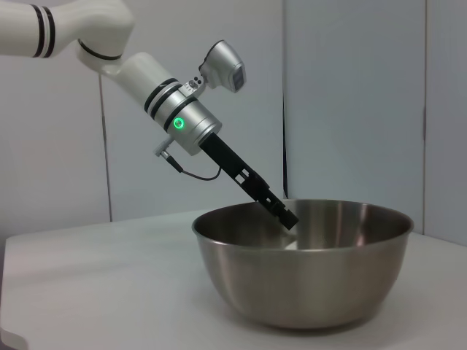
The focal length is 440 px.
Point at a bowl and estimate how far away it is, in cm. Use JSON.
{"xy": [322, 273], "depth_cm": 37.2}
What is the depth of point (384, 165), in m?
0.782
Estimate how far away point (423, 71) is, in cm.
69.6
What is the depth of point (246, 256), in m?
0.385
